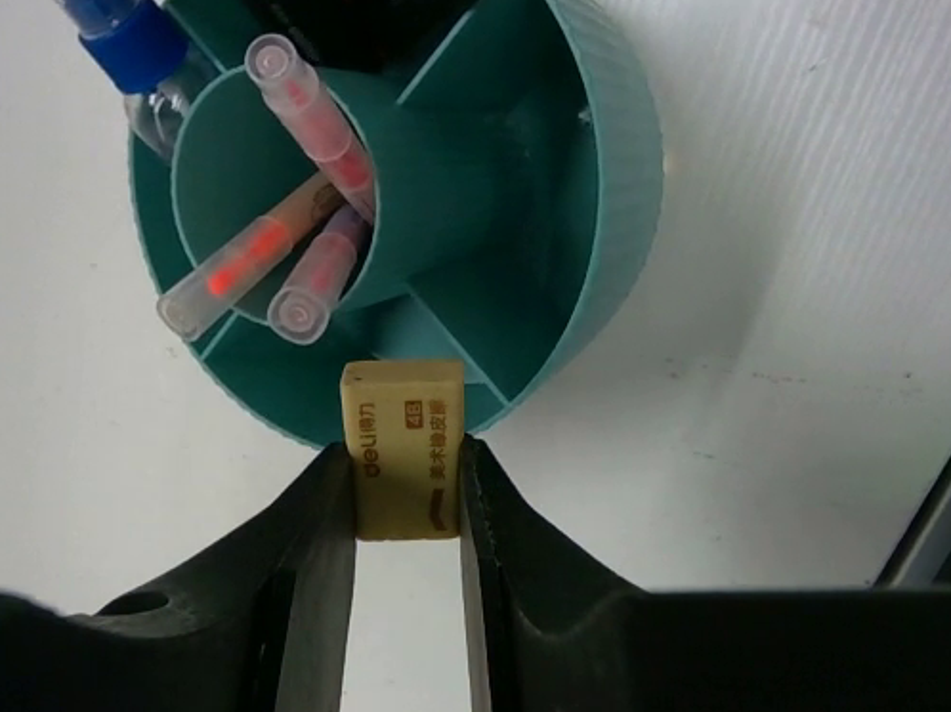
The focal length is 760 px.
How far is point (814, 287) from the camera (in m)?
0.239
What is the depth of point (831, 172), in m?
0.228
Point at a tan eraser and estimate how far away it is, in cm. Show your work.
Position in the image: (405, 441)
Edge pixels: (348, 451), (460, 448)
Size in pixels = sqrt((460 - 348)^2 + (451 - 448)^2) = 112 px
Physical size ≈ 2.1 cm
Depth = focal length * physical size / size in pixels = 760 * 2.1 / 112 = 14.2 cm
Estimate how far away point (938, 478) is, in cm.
23.7
